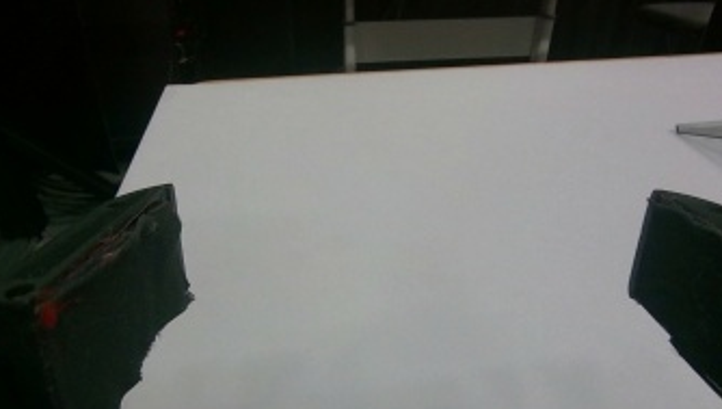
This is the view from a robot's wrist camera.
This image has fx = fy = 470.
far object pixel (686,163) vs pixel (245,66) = pixel (245,66)
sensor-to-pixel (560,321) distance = 172 mm
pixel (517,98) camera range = 355 mm
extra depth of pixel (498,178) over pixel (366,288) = 69 mm
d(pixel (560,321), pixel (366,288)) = 73 mm
